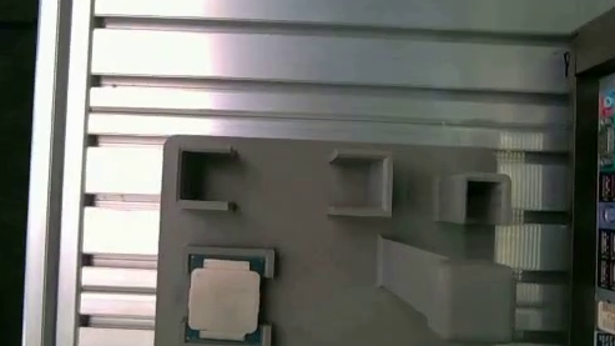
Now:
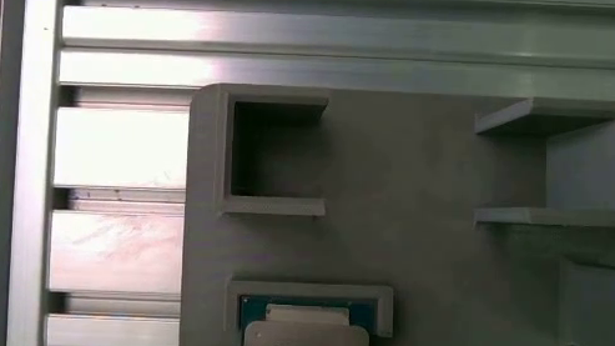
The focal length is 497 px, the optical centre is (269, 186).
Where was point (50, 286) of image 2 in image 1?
[83, 251]
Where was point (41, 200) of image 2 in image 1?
[78, 203]
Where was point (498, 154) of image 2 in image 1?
[341, 174]
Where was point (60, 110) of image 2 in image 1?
[88, 149]
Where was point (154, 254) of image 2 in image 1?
[143, 231]
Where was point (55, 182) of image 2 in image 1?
[86, 192]
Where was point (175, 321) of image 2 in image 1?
[154, 270]
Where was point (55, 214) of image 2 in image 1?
[86, 209]
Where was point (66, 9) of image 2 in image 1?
[92, 89]
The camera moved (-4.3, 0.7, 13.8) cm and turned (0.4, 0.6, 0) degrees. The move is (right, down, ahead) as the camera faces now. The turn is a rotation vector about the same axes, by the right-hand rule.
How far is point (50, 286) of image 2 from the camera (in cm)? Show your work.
In image 1: (83, 251)
Lens distortion: small
Corrected for the turn = (83, 251) rotated by (-0.4, -0.6, 0) degrees = (77, 255)
Disparity in y = 255 − 286 = -31 px
Pixels from centre = 255 − 186 = 69 px
Depth = (focal length × move down − pixels from centre × move ahead) ÷ disparity = (497 × 0.7 − 69 × 13.8) ÷ (-31) = (347.9 − 952.2) ÷ (-31) = -604.3 ÷ (-31) = 19.5 cm
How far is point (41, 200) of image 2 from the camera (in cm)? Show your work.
In image 1: (78, 203)
Lens distortion: small
Corrected for the turn = (78, 203) rotated by (-0.4, -0.6, 0) degrees = (72, 207)
Disparity in x = 72 − 41 = 31 px
Pixels from centre = 72 − 269 = -197 px
Depth = (focal length × move right − pixels from centre × move ahead) ÷ disparity = (497 × (-4.3) − (-197) × 13.8) ÷ 31 = (-2137.1 − (-2718.6)) ÷ 31 = 581.5 ÷ 31 = 18.8 cm
